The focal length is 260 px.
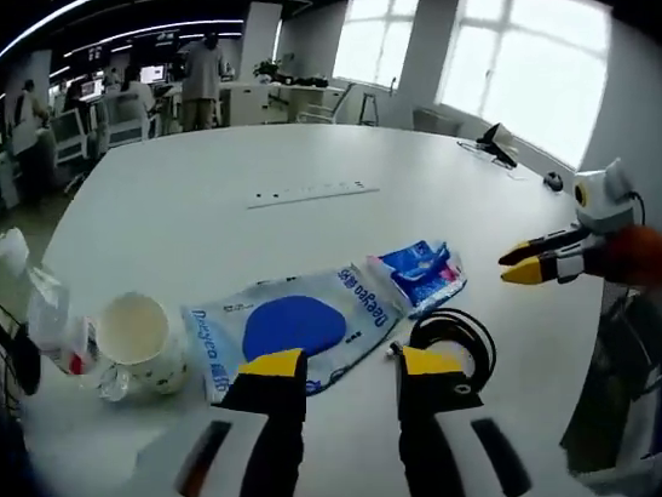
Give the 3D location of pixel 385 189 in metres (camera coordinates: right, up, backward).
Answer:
(0.125, 0.136, -0.570)

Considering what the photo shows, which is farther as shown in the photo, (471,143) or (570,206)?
(471,143)

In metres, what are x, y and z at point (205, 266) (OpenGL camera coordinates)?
(-0.168, -0.024, -0.311)

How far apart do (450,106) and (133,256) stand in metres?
3.099

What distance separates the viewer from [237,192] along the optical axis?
1.530 ft

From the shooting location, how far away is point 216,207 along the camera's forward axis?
1.365ft

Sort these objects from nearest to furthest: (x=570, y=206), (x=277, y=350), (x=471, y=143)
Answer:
(x=277, y=350)
(x=570, y=206)
(x=471, y=143)

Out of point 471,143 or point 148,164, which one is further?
point 471,143

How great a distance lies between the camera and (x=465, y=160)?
0.976 meters

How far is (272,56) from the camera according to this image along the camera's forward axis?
14.668 feet

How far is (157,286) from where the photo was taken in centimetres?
26.9

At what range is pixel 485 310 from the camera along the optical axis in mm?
311

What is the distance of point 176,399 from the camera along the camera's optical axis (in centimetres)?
17.5

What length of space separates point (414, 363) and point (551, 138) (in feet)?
8.545

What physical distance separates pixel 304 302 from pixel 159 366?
17.0 cm

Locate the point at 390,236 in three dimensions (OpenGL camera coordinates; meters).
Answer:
(0.100, 0.019, -0.423)

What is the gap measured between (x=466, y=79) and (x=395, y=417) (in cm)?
306.8

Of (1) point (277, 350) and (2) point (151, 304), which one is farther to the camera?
(1) point (277, 350)

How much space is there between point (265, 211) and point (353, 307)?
0.238 meters

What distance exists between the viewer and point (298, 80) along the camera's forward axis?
10.052ft

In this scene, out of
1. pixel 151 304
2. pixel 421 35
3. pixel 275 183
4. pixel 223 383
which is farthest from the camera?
pixel 421 35

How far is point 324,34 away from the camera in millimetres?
3820

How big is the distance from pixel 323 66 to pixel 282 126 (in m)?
4.516
